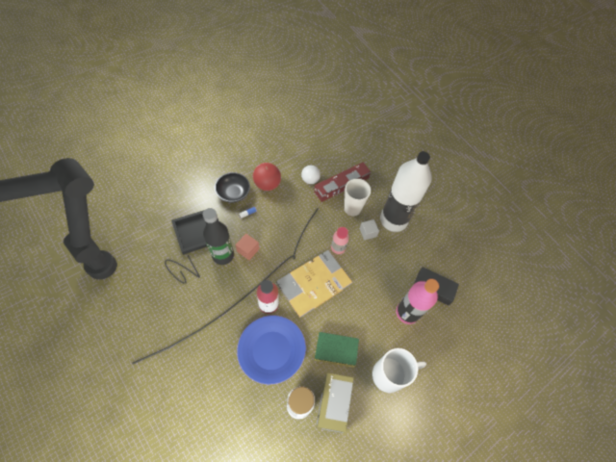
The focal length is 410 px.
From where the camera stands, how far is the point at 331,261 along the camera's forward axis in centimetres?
116.5

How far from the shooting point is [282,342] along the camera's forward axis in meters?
1.06

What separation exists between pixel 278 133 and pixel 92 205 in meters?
0.59

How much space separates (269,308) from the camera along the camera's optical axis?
106.1cm

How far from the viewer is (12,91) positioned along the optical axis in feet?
4.58

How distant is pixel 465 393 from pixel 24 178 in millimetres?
1086

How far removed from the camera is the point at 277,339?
106.6cm

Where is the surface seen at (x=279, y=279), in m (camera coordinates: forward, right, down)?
(1.133, -0.074, 0.132)

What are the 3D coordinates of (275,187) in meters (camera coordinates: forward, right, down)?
(1.243, -0.093, -0.130)

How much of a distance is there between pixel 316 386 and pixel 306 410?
0.14 meters

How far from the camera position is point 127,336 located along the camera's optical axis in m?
1.06

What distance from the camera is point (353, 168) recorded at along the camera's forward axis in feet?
4.20

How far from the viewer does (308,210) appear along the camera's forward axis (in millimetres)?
1250

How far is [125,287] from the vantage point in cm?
111.8

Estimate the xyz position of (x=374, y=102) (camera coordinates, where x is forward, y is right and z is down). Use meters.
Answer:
(1.468, 0.242, -0.461)

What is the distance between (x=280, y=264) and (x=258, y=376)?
0.30 metres

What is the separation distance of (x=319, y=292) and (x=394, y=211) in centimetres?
30.5
